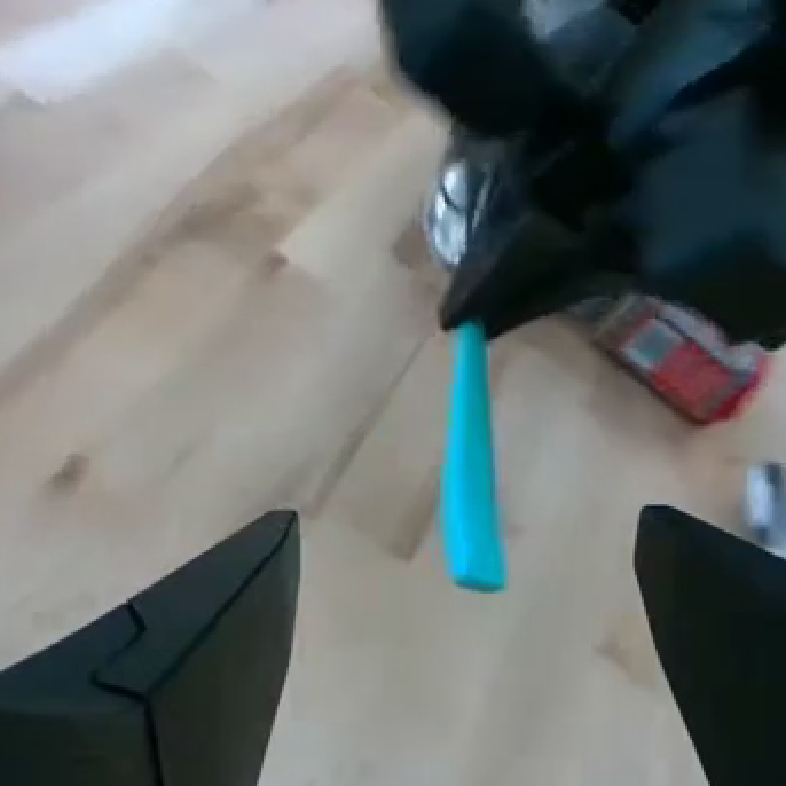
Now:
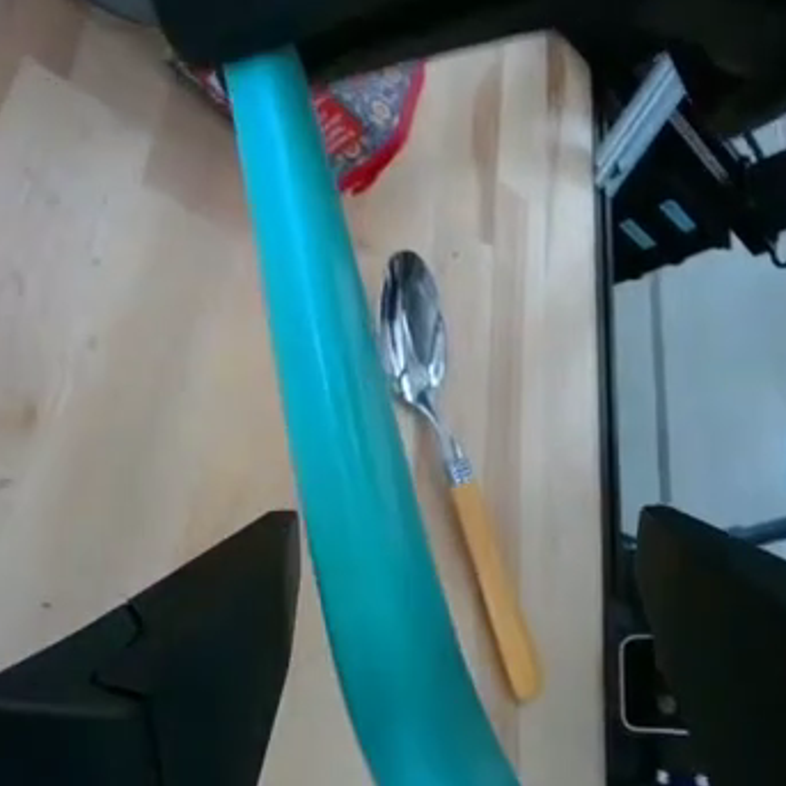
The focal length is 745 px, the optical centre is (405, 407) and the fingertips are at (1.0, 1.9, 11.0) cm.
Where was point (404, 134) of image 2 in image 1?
[758, 380]
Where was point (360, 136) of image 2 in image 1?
[730, 377]
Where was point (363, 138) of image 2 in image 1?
[732, 379]
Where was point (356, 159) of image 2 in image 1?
[728, 394]
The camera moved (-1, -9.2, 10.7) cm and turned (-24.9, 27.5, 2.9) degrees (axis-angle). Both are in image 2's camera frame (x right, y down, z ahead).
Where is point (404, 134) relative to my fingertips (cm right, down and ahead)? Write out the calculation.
Same point in image 1: (758, 380)
Lens distortion: small
With the camera's turn undone = (758, 380) rotated by (24.9, -27.5, -2.9) degrees = (379, 34)
Disparity in y = 34 − 134 = -100 px
Pixels from centre = 34 − 407 = -373 px
Depth = (focal length × move down − pixels from centre × move ahead) / disparity = (745 × (-9.2) − (-373) × 10.7) / (-100) = (-6854 − (-3991.1)) / (-100) = -2862.9 / (-100) = 28.6 cm
Right of the camera = (x − centre x) × depth / focal length = (404 − 405) × 28.6 / 745 = 0.0 cm
Down from the camera = (y − centre y) × depth / focal length = (134 − 407) × 28.6 / 745 = -10.5 cm
Offset = (right, down, depth) − fingertips = (0.0, -10.5, 28.6) − (1.0, 1.9, 11.0) = (-1.0, -12.4, 17.6) cm
If I closed now, would that point be between the fingertips? no
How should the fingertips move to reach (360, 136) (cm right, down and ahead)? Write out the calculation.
Same point in image 1: (730, 377)
Lens distortion: small
With the camera's turn undone = (730, 377) rotated by (24.9, -27.5, -2.9) degrees = (353, 28)
Disparity in y = 28 − 136 = -108 px
Pixels from centre = 28 − 407 = -379 px
Depth = (focal length × move down − pixels from centre × move ahead) / disparity = (745 × (-9.2) − (-379) × 10.7) / (-108) = (-6854 − (-4055.3)) / (-108) = -2798.7 / (-108) = 25.9 cm
Right of the camera = (x − centre x) × depth / focal length = (360 − 405) × 25.9 / 745 = -1.6 cm
Down from the camera = (y − centre y) × depth / focal length = (136 − 407) × 25.9 / 745 = -9.4 cm
Offset = (right, down, depth) − fingertips = (-1.6, -9.4, 25.9) − (1.0, 1.9, 11.0) = (-2.6, -11.3, 14.9) cm
If I closed now, would that point be between the fingertips? no
